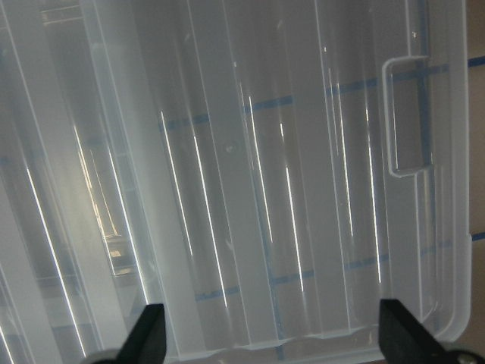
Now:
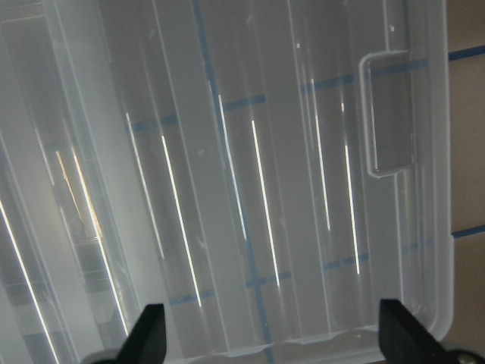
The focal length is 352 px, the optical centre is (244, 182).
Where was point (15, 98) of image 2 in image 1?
[56, 96]
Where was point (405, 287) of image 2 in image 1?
[424, 288]
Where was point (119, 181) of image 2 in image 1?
[151, 177]
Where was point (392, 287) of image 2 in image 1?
[410, 288]
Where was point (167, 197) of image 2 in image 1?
[196, 193]
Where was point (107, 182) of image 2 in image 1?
[140, 178]
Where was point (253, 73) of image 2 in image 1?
[281, 75]
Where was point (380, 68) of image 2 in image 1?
[401, 73]
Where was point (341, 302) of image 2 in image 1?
[361, 300]
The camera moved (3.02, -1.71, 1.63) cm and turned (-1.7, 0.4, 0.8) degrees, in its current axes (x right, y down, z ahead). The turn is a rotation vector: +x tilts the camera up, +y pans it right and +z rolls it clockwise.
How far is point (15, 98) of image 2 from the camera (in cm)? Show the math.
Same point in image 1: (56, 96)
Lens distortion: small
Corrected for the turn = (56, 96) rotated by (1.7, -0.4, -0.8) degrees = (50, 87)
Parallax in x = 50 - 15 = 35 px
Pixels from centre = 50 - 244 = -194 px
Depth = (focal length * move right - pixels from centre * move ahead) / parallax = (352 * 3.02 - (-194) * 1.63) / 35 = (1063.04 - (-316.22)) / 35 = 1379.26 / 35 = 39.4 cm
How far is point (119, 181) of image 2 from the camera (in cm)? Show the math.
Same point in image 1: (151, 177)
Lens distortion: small
Corrected for the turn = (151, 177) rotated by (1.7, -0.4, -0.8) degrees = (148, 168)
Parallax in x = 148 - 119 = 29 px
Pixels from centre = 148 - 244 = -96 px
Depth = (focal length * move right - pixels from centre * move ahead) / parallax = (352 * 3.02 - (-96) * 1.63) / 29 = (1063.04 - (-156.48)) / 29 = 1219.52 / 29 = 42.1 cm
